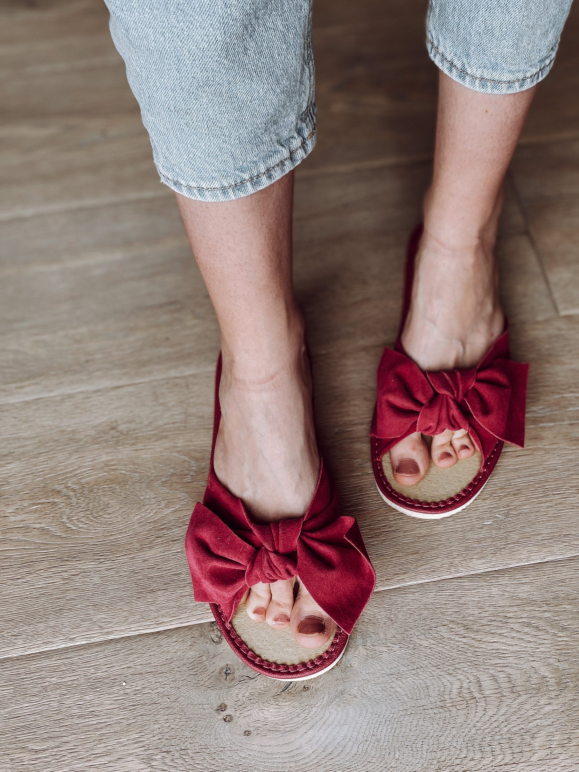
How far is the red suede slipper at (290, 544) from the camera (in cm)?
70.4
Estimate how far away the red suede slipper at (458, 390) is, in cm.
80.0
